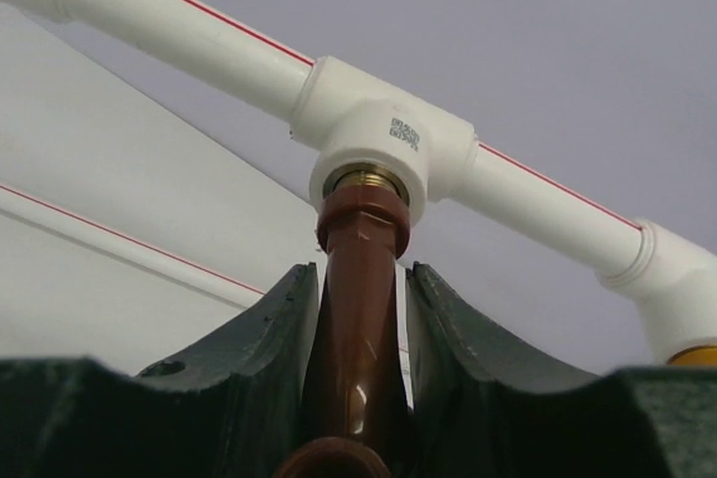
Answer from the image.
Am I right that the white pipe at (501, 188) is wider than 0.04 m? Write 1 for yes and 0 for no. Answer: 0
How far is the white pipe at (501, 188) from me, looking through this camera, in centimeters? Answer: Approximately 18.9 cm.
